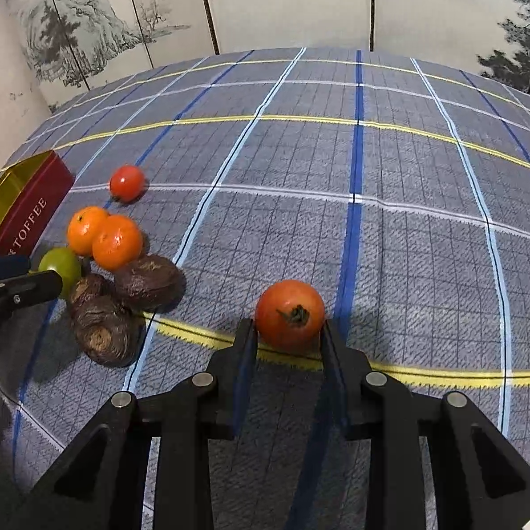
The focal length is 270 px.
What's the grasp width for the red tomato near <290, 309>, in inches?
1.1 inches

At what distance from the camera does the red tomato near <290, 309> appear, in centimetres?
10.7 centimetres

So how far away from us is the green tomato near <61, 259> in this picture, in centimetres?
13.9 centimetres

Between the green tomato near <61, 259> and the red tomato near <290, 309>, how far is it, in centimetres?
16.0 centimetres

